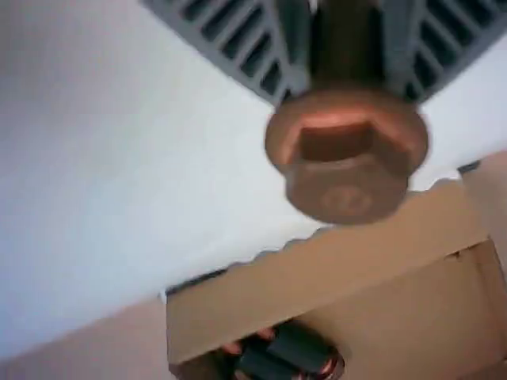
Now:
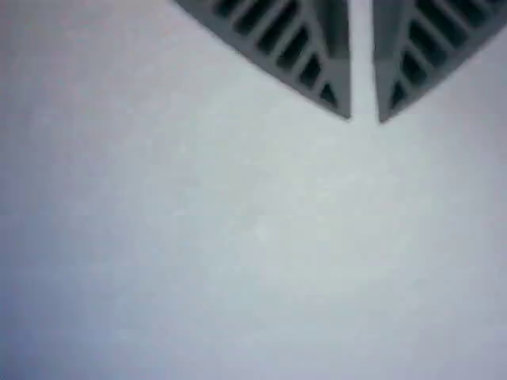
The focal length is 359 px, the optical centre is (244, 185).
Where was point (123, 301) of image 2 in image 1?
out of view
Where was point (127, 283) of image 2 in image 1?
out of view
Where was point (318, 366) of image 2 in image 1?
out of view
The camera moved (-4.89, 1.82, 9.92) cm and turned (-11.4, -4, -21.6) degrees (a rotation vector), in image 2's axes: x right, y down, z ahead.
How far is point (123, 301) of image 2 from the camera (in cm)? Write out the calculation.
In image 1: out of view, so can't triangulate
Depth ≈ 16.0 cm
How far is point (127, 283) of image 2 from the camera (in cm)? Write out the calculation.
In image 1: out of view, so can't triangulate
Depth ≈ 16.4 cm
